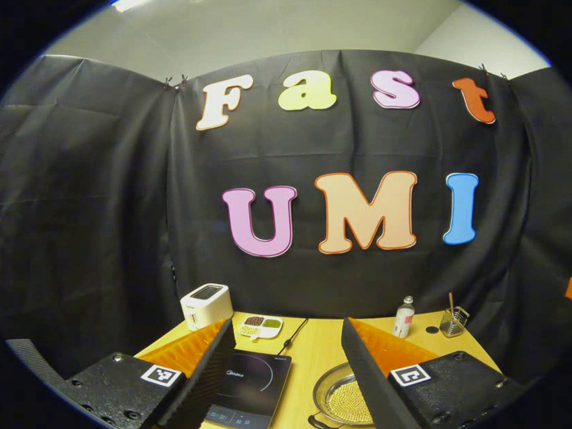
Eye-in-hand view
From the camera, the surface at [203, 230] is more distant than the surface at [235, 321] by 12.4cm.
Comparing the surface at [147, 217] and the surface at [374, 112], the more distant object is the surface at [147, 217].
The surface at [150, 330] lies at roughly 76.7cm from the camera.
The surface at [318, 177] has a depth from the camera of 72.2cm.
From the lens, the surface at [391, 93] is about 63.5cm away.
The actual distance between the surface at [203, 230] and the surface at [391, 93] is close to 98.8cm.
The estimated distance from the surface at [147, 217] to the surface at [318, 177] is 76.5cm.
